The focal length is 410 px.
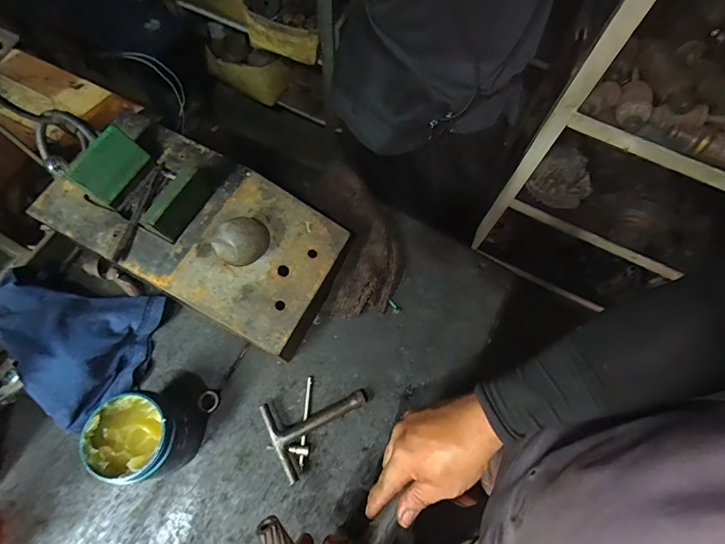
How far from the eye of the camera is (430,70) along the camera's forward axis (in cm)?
62.0

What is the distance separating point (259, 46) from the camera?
4.331 ft

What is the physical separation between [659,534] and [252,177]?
0.494 metres

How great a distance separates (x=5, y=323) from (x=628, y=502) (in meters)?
0.637

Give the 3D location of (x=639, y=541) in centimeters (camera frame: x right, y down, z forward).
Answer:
(16.8, 16.3, 24.7)

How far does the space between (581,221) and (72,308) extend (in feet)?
3.627

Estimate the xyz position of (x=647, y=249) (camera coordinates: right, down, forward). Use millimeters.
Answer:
(737, -58, 1059)

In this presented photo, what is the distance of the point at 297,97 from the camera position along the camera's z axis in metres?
1.520

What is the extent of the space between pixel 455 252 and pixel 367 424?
0.904ft

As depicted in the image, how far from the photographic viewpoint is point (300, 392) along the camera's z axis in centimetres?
53.3

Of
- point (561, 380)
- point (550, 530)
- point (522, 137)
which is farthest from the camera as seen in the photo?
point (522, 137)

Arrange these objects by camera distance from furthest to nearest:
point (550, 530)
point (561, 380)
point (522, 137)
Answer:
point (522, 137) → point (561, 380) → point (550, 530)

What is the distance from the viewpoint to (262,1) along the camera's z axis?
121.9 cm

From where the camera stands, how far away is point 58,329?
0.484 metres

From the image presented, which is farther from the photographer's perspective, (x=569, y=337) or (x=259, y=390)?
(x=259, y=390)

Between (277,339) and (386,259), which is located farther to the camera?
(386,259)

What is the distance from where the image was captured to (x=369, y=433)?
52.5 cm

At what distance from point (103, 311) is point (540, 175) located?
3.093ft

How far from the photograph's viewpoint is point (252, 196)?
0.507 meters

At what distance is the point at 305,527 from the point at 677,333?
1.444 ft

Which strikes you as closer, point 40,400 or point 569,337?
point 569,337

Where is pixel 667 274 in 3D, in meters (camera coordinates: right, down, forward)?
(0.804, 0.007, 1.078)

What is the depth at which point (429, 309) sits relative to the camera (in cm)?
58.5
